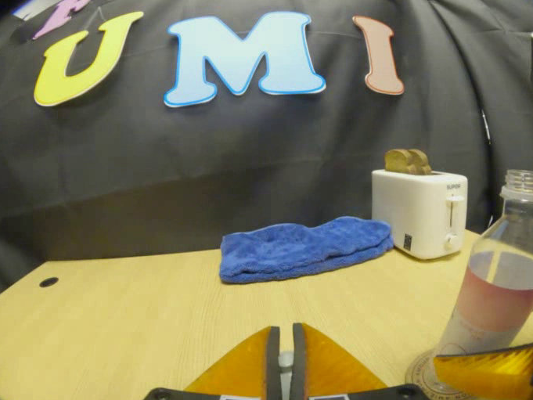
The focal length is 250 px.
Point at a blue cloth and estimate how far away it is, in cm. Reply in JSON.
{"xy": [288, 250], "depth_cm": 51.9}
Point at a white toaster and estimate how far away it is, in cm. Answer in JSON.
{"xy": [417, 202], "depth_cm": 43.5}
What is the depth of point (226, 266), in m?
0.46
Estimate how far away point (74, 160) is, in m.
0.47
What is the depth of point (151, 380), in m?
0.20
